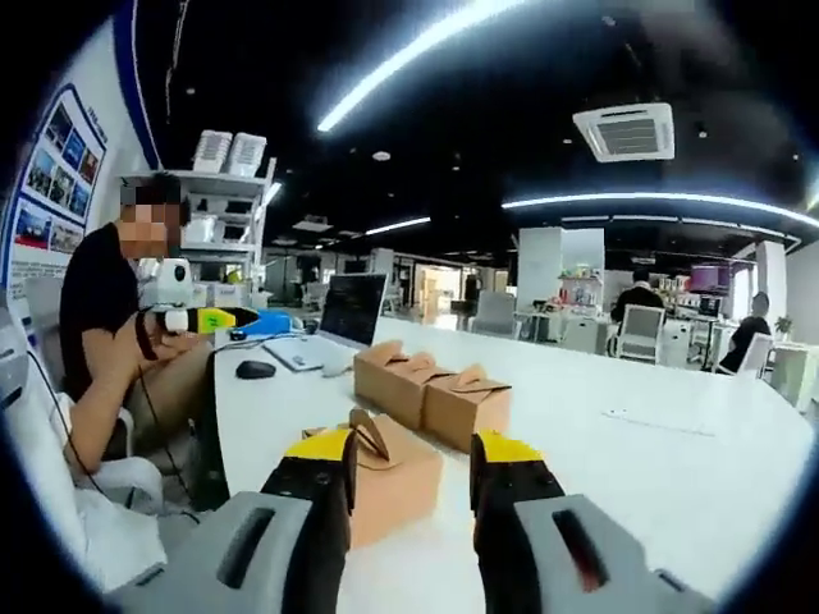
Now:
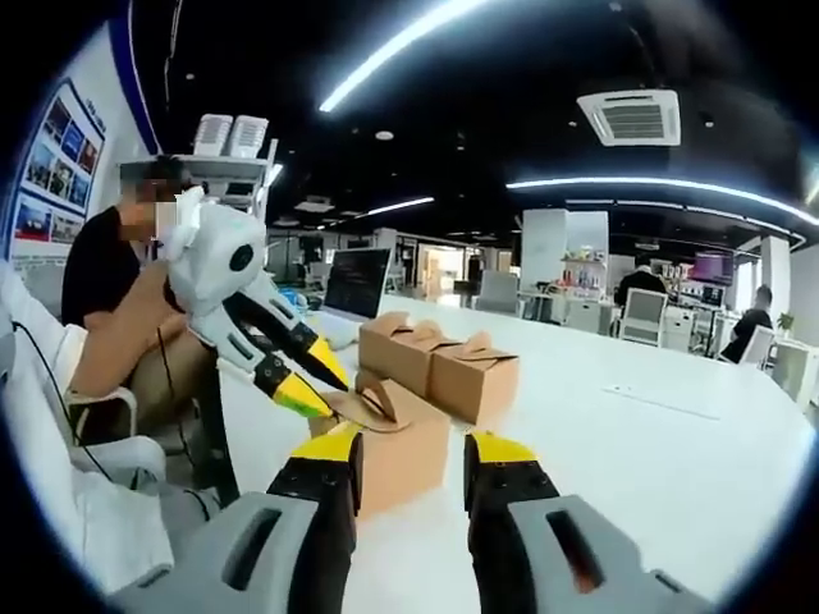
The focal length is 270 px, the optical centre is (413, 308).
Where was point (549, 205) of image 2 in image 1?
[545, 223]
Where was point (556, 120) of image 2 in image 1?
[551, 138]
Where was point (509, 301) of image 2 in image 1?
[506, 321]
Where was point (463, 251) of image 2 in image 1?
[460, 270]
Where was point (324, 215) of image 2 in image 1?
[322, 234]
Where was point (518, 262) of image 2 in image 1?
[515, 282]
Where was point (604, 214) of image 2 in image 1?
[600, 230]
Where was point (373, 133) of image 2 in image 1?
[370, 153]
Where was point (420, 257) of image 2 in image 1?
[417, 277]
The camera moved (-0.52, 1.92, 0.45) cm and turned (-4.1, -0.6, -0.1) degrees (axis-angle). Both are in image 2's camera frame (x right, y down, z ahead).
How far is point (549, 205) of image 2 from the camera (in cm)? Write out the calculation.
Same point in image 1: (545, 223)
Lens distortion: too large to triangulate
Estimated depth ≈ 479.5 cm
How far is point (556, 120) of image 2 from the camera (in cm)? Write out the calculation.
Same point in image 1: (551, 138)
Lens distortion: too large to triangulate
Estimated depth ≈ 201.1 cm
